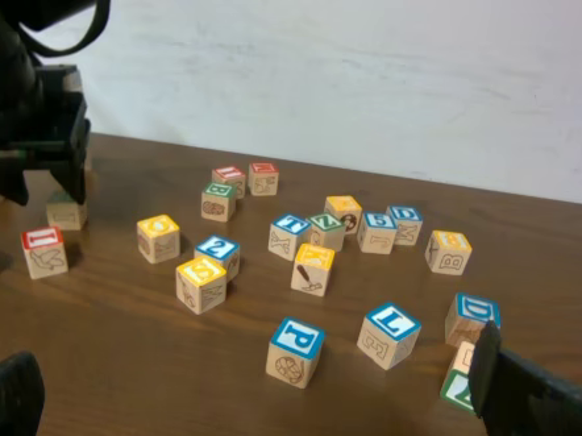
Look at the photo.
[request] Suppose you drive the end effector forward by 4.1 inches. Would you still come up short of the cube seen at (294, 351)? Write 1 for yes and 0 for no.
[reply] 1
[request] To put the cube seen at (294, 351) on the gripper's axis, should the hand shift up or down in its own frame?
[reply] down
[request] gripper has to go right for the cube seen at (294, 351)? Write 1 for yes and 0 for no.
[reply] 1
